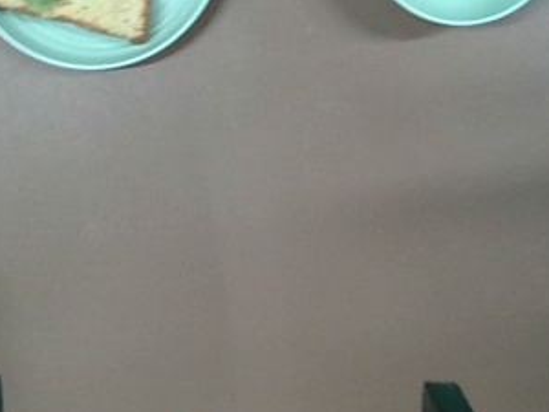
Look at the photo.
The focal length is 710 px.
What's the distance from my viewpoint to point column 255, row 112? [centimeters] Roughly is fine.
Its depth is about 54 centimeters.
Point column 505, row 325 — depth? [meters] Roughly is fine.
The depth is 0.57 meters.
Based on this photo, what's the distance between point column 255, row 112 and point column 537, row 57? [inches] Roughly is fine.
Somewhere around 8 inches.
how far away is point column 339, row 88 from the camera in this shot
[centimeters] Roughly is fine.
That's 53 centimeters.
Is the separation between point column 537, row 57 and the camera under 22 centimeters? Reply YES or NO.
NO
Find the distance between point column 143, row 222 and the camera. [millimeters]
It's roughly 552 millimeters from the lens.
